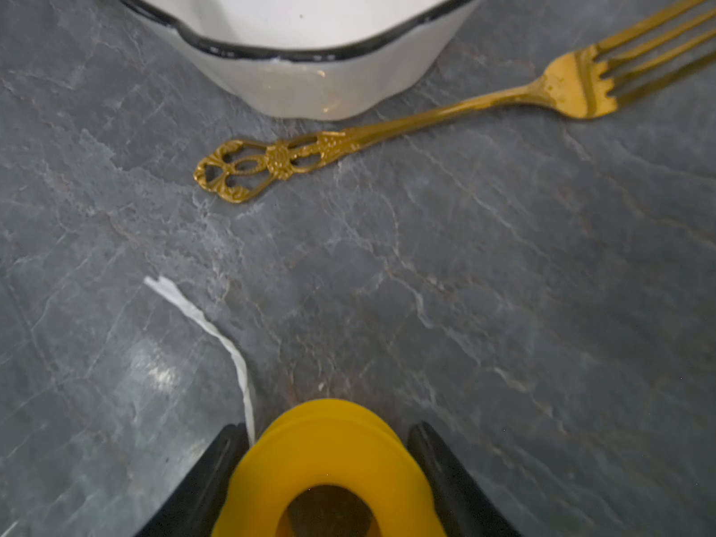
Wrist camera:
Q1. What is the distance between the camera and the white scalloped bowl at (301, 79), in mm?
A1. about 86 millimetres

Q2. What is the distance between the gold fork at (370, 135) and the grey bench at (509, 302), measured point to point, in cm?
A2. about 7.7 centimetres

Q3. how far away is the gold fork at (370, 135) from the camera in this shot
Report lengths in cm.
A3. about 11.8 centimetres

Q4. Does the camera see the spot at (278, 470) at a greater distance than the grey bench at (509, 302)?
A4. no

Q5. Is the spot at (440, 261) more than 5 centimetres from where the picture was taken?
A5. yes

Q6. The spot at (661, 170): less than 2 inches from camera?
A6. no

